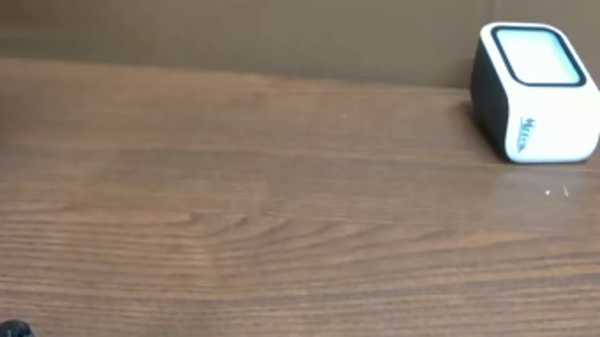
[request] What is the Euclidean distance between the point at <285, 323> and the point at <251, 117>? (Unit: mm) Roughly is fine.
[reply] 254 mm
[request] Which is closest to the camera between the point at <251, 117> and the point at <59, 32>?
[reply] It's the point at <251, 117>.
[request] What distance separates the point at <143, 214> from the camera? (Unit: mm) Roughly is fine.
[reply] 406 mm from the camera.
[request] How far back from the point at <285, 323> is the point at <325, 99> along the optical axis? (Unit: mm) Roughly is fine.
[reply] It's 253 mm deeper.
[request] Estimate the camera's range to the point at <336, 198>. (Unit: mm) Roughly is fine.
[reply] Roughly 428 mm.
